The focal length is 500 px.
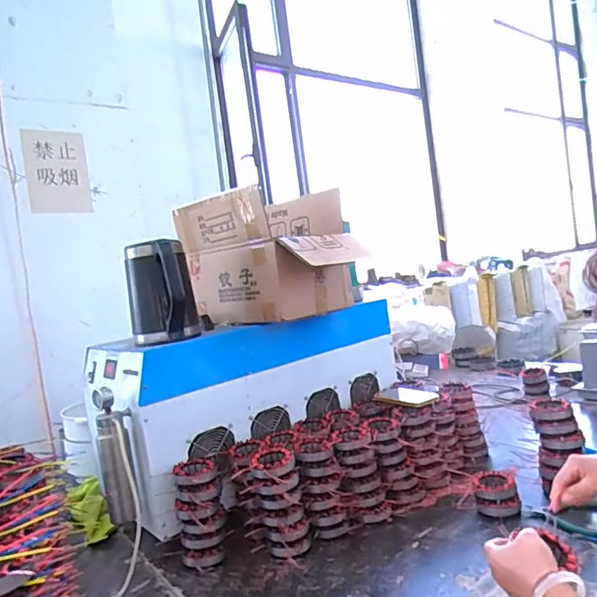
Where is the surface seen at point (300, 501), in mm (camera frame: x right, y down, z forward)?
(3, 395, 970)

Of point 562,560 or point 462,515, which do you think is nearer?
point 562,560

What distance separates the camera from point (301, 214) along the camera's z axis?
4.486 ft

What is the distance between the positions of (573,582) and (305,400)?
722 millimetres

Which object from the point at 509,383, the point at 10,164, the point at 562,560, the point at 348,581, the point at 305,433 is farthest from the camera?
the point at 509,383

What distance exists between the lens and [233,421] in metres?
1.097

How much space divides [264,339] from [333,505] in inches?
15.14

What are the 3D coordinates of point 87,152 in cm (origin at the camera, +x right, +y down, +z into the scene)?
(-75.5, -52.1, 178.1)

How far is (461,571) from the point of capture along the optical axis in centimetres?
84.0

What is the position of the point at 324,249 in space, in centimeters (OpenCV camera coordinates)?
(5.8, -10.8, 110.1)

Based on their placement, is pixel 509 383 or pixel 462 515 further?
pixel 509 383

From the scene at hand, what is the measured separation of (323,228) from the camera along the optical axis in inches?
51.00

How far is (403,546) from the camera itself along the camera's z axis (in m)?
0.948

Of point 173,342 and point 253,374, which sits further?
point 253,374

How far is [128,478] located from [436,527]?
621mm

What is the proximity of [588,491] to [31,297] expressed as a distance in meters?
1.600

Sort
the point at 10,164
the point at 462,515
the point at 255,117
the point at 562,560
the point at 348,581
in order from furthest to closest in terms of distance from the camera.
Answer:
the point at 255,117 → the point at 10,164 → the point at 462,515 → the point at 348,581 → the point at 562,560

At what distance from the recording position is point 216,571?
3.040 ft

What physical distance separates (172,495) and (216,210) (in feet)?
2.099

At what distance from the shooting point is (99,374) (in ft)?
3.903

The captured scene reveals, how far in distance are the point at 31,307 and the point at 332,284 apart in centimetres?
102.9

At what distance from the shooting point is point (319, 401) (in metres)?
1.261

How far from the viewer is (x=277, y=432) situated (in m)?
1.164
